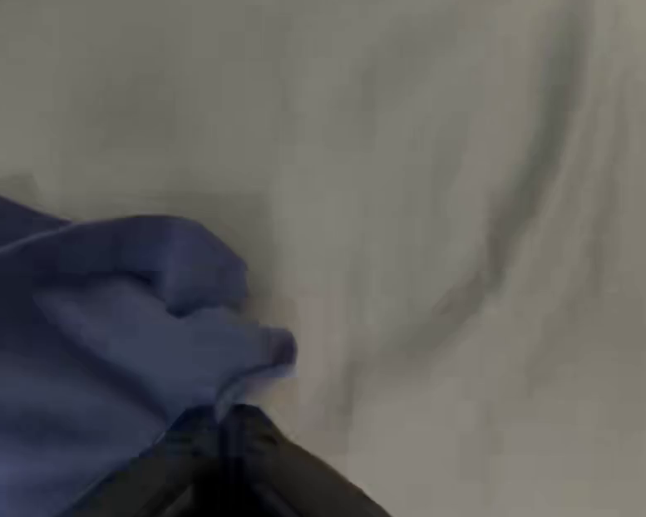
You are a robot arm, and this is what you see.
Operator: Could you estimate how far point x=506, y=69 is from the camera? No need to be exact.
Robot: Approximately 17 cm
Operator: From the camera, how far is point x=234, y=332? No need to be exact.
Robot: Approximately 13 cm
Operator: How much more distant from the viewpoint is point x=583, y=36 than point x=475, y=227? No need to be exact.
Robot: Approximately 3 cm
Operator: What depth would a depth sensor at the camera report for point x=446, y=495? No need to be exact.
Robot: Approximately 13 cm
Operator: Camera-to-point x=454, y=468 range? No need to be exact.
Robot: Approximately 13 cm
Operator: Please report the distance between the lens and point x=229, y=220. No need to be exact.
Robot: Approximately 14 cm
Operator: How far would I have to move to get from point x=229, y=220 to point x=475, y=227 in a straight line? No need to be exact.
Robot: Approximately 8 cm
